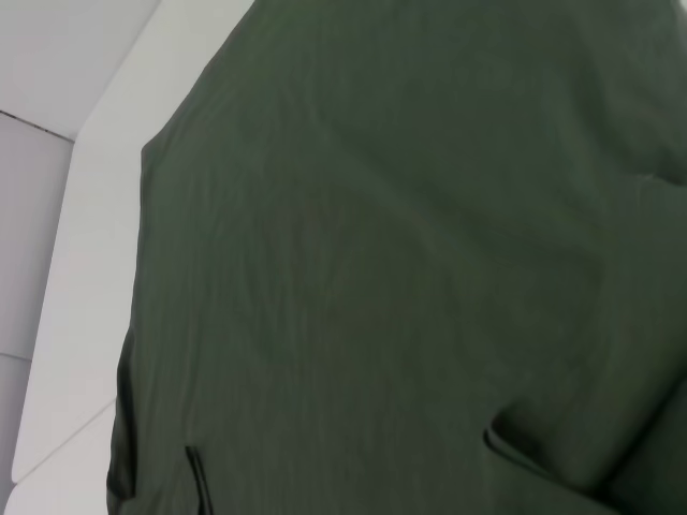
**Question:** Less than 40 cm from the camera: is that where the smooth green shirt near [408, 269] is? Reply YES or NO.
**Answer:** YES

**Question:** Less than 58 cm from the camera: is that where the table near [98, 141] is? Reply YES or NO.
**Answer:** NO

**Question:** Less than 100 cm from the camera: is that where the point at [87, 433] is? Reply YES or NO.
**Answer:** YES

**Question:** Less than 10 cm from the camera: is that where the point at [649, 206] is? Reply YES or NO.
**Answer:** NO

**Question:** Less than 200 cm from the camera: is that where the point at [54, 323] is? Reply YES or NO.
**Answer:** YES

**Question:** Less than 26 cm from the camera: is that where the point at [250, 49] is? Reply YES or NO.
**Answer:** NO

